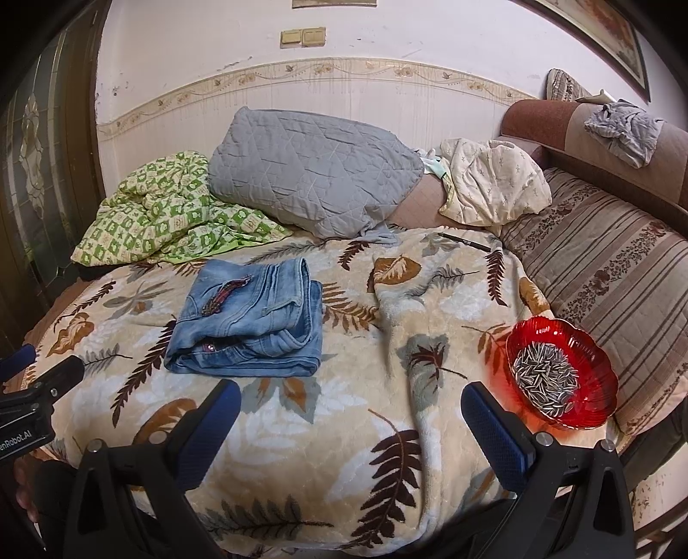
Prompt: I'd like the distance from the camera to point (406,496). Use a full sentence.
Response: The z-distance from the camera to point (406,496) is 8 inches.

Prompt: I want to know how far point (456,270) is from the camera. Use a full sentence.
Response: The camera's distance to point (456,270) comes out to 21 inches.

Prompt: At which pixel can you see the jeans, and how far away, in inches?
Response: (254,323), 12 inches

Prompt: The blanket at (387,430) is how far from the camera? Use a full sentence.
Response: The depth of the blanket at (387,430) is 10 inches.

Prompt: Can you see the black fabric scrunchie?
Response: no

